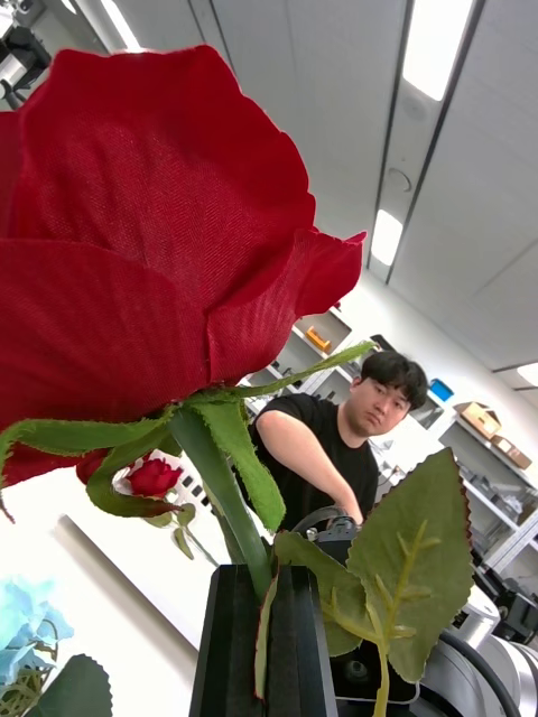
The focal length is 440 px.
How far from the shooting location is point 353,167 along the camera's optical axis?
407.9 centimetres

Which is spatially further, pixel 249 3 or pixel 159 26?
pixel 159 26

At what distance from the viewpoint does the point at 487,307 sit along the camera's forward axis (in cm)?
445.5

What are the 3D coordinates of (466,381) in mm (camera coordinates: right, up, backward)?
(2553, -290, -5589)

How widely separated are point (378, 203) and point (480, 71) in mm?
1924

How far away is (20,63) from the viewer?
7.904ft

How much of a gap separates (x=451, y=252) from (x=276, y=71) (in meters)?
2.230

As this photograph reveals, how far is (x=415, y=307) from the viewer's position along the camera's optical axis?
5.779m

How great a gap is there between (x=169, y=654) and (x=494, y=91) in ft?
9.737

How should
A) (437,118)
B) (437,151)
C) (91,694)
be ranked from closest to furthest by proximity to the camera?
(91,694), (437,118), (437,151)

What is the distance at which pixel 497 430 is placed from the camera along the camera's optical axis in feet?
17.215

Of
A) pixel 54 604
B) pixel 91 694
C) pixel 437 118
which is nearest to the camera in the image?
pixel 91 694

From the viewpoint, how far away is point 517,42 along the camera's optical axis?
2099 millimetres

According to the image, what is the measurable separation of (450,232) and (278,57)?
2037mm

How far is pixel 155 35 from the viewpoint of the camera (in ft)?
15.045

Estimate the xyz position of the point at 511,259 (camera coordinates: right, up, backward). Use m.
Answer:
(1.977, 0.805, -3.522)

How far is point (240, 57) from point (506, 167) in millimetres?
2571

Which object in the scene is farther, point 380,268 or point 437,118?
point 380,268

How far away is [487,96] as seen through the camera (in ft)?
8.108

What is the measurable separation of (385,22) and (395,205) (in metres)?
1.740

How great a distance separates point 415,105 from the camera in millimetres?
2909

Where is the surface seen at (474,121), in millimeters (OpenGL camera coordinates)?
(1276, 1459, -2668)
